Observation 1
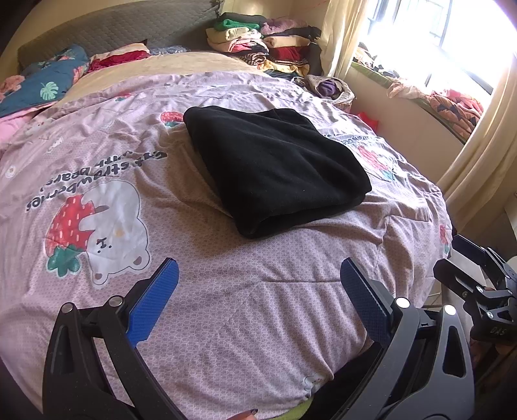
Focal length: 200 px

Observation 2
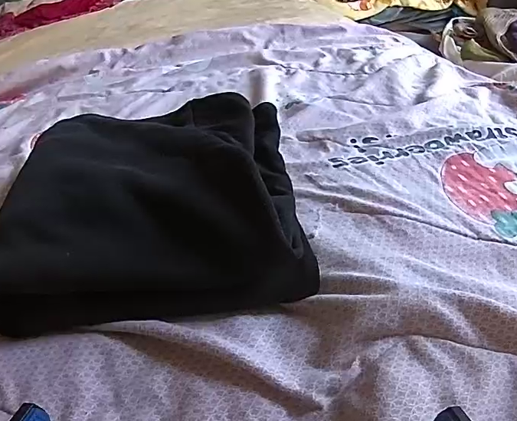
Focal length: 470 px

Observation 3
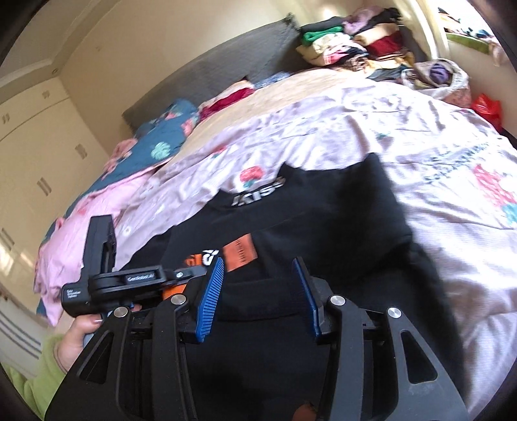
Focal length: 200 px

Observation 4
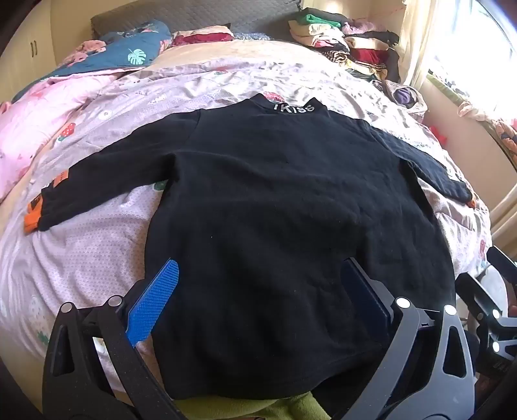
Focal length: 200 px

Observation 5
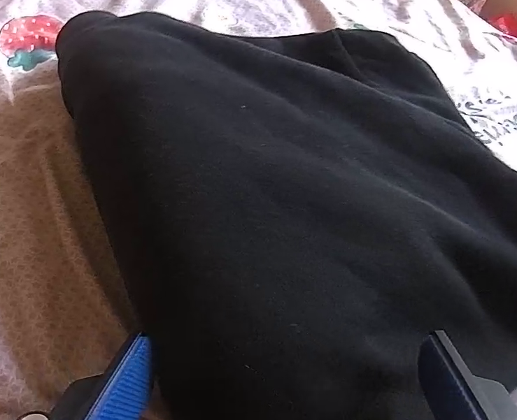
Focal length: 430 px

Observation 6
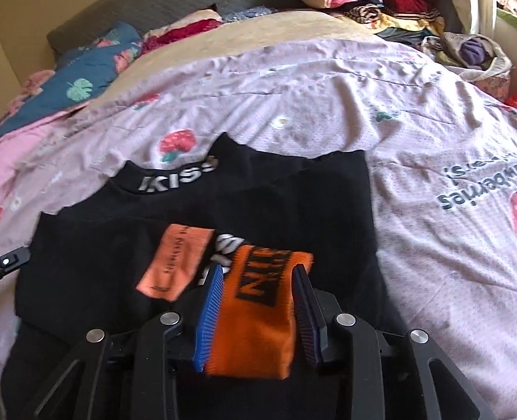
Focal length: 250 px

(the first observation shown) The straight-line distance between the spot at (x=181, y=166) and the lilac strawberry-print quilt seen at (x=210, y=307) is 7 inches.
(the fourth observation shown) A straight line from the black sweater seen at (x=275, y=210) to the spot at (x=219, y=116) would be 9 inches long.
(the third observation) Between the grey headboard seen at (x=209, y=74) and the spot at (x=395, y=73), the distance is 66 inches.
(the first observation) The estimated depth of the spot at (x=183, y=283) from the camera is 6 inches.
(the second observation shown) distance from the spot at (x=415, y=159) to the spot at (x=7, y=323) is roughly 13 inches
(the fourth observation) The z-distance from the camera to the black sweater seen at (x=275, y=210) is 8 inches.
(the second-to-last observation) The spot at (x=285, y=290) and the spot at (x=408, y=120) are 4 inches apart.
